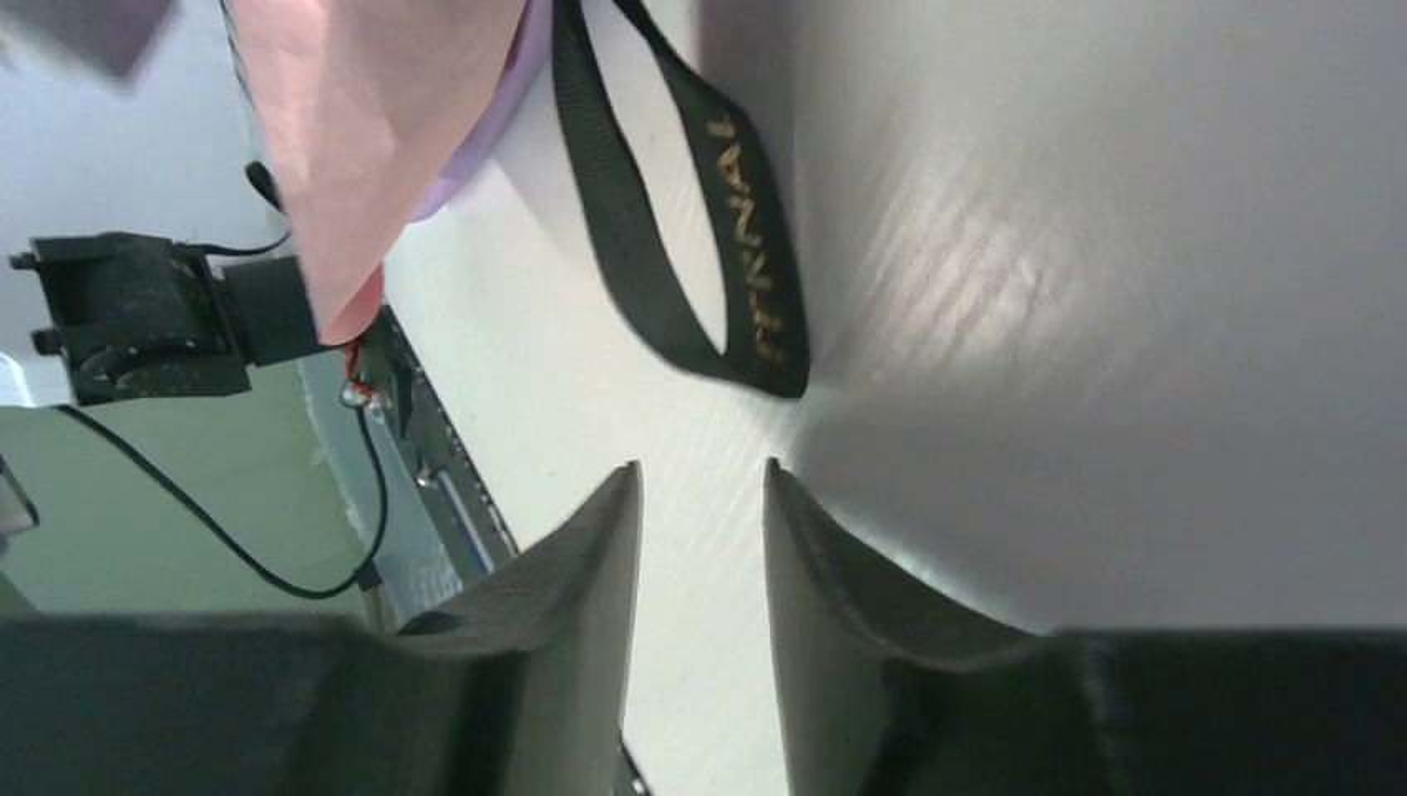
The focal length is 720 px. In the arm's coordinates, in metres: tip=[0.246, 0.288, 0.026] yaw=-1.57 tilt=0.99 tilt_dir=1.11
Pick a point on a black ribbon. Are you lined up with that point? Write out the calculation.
Black ribbon: at (764, 360)
Where the gripper would land if lowered straight down: (762, 453)
Gap right in the image ≈ 0.004 m
Gap up in the image ≈ 0.026 m
Image right, in the arm's axes = (cos(yaw), sin(yaw)) = (cos(-1.57), sin(-1.57)) = (0.001, -1.000)
Image up, in the arm's axes = (-sin(yaw), cos(yaw)) = (1.000, 0.001)
Move = gap right * image right + gap up * image up = 0.004 * (0.001, -1.000) + 0.026 * (1.000, 0.001) = (0.026, -0.004) m
Goal = tip + move = (0.246, 0.288) + (0.026, -0.004) = (0.272, 0.284) m
Distance to move = sqrt(0.026^2 + (-0.004)^2) = 0.026 m
Lined up (within 0.02 m)? 0.026 >= 0.02, so no
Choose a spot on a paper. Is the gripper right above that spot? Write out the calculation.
Paper: at (374, 73)
Where the gripper would land if lowered straight down: (762, 453)
Gap right in the image ≈ -0.051 m
Gap up in the image ≈ 0.076 m
Image right, in the arm's axes = (cos(yaw), sin(yaw)) = (cos(-1.57), sin(-1.57)) = (0.001, -1.000)
Image up, in the arm's axes = (-sin(yaw), cos(yaw)) = (1.000, 0.001)
Move = gap right * image right + gap up * image up = -0.051 * (0.001, -1.000) + 0.076 * (1.000, 0.001) = (0.076, 0.051) m
Goal = tip + move = (0.246, 0.288) + (0.076, 0.051) = (0.322, 0.339) m
Distance to move = sqrt(0.076^2 + 0.051^2) = 0.092 m
Lined up (within 0.02 m)? 0.092 >= 0.02, so no
